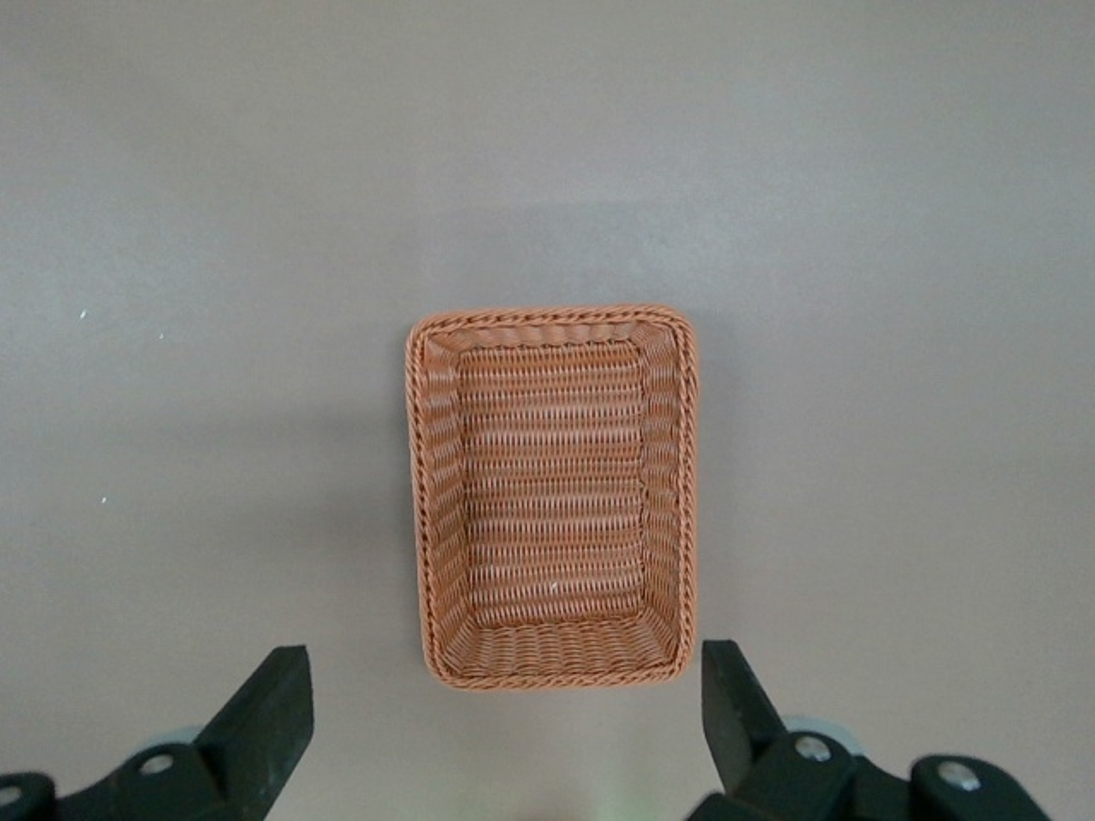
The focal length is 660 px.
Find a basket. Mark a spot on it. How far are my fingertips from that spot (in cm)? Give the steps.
Where the fingertips would meet: pixel (508, 654), depth: about 16.4 cm
Basket: pixel (553, 414), depth: about 62.3 cm
Ahead = object depth - fingertip depth = 62.3 - 16.4 = 45.9 cm
Right of the fingertips: about 1.2 cm
Down from the fingertips: about -5.8 cm
Straight-line distance = sqrt(ahead^2 + right^2 + down^2) = sqrt(45.9^2 + 1.2^2 + (-5.8)^2) = 46.3 cm
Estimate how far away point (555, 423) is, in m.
0.624
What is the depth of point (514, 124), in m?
0.583
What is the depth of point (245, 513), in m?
0.640
